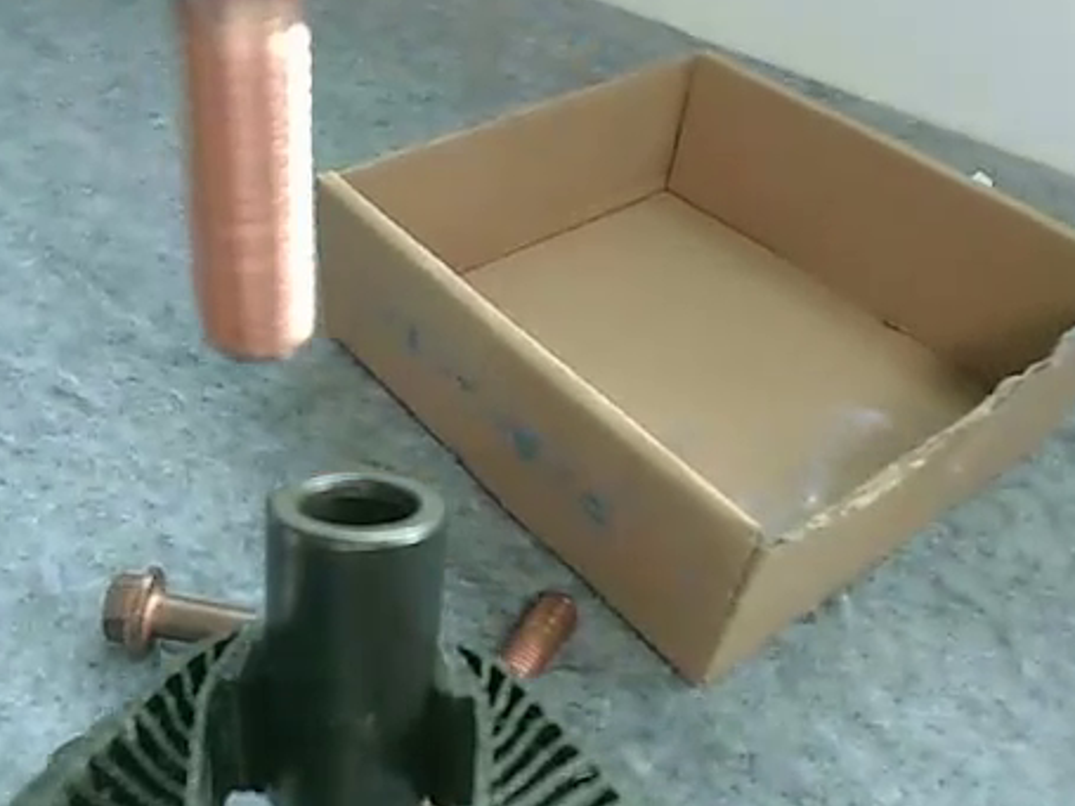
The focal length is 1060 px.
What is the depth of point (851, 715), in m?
0.23
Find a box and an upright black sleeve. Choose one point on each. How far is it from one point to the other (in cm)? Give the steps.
Box: at (743, 336), depth ≈ 31.9 cm
Upright black sleeve: at (353, 620), depth ≈ 10.4 cm
Gap in the image plane ≈ 11.6 cm
Depth gap = 31.9 − 10.4 = 21.5 cm
Distance = √(gap in the image plane² + depth gap²) = √(11.6² + 21.5²) = 24.4 cm
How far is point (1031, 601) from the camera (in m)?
0.26
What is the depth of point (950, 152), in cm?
40.8
